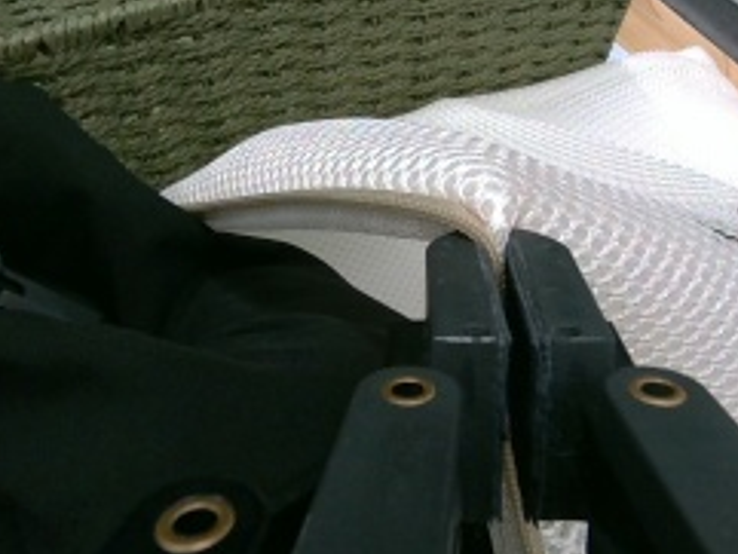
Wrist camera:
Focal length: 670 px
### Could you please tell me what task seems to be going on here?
The gripper seems to be handling a piece of white textured fabric by its edge.

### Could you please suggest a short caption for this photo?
Robot gripper near a woven basket

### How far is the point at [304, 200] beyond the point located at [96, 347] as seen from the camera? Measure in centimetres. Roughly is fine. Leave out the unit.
5

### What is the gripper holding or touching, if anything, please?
The beige edge of white textured fabric

